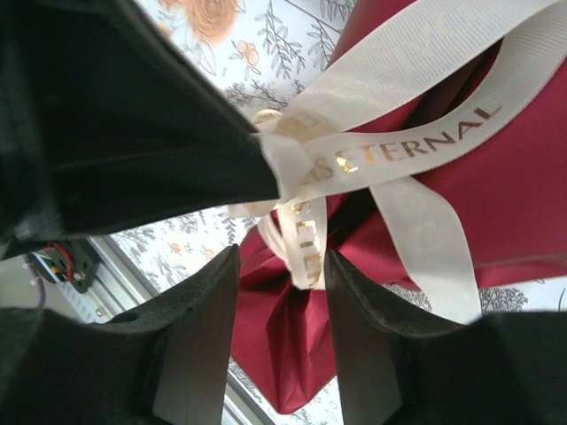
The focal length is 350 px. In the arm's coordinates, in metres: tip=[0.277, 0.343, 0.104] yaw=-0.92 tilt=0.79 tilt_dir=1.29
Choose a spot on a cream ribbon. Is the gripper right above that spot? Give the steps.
Cream ribbon: at (317, 161)
Where the gripper would land: (299, 244)
Error right in the image ≈ 0.013 m
Error up in the image ≈ 0.040 m
Image right, in the arm's axes = (cos(yaw), sin(yaw)) = (cos(-0.92), sin(-0.92)) = (0.606, -0.796)
Image up, in the arm's axes = (-sin(yaw), cos(yaw)) = (0.796, 0.606)
Move = error right · image right + error up · image up = 0.013 · (0.606, -0.796) + 0.040 · (0.796, 0.606) = (0.040, 0.014) m
Target = tip + move = (0.277, 0.343) + (0.040, 0.014) = (0.317, 0.357) m
Distance to move = √(0.040² + 0.014²) = 0.042 m
Lined up (within 0.02 m)? 0.042 ≥ 0.02, so no
